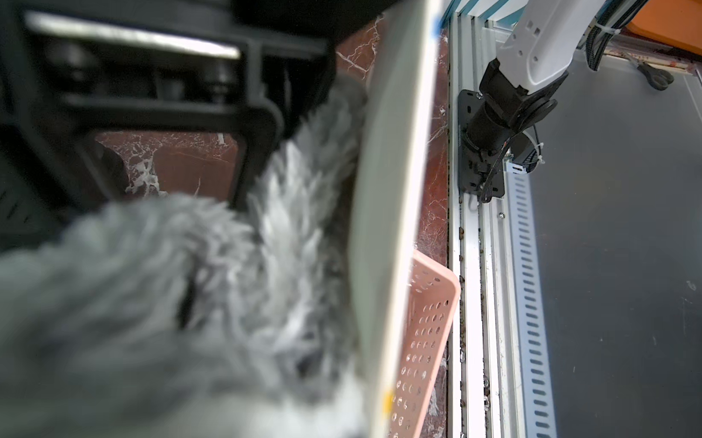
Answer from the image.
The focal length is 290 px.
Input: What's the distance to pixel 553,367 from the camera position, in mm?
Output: roughly 390 millimetres
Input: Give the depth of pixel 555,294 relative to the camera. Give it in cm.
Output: roughly 43.2 centimetres
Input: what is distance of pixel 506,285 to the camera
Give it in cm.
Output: roughly 42.4 centimetres
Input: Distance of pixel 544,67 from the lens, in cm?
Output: roughly 33.5 centimetres
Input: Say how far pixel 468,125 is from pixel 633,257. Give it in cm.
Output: roughly 31.6 centimetres
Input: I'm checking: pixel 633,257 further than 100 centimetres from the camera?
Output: no
